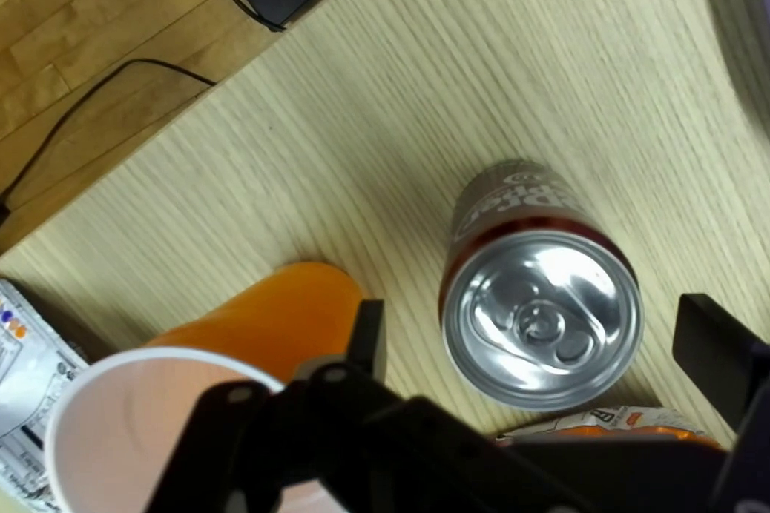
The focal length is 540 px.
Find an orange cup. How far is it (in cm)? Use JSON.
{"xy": [280, 325], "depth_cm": 17.8}
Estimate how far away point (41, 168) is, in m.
1.04
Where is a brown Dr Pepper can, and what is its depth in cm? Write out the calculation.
Position in the image: (541, 301)
Edge pixels: (450, 355), (604, 233)
Apparent size = sqrt((604 - 450)^2 + (355 - 233)^2) = 196 px
Actual size ≈ 5.3 cm
Distance from the camera = focal length * actual size / apparent size = 540 * 5.3 / 196 = 14.6 cm
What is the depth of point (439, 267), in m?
0.26
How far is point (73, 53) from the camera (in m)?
0.97
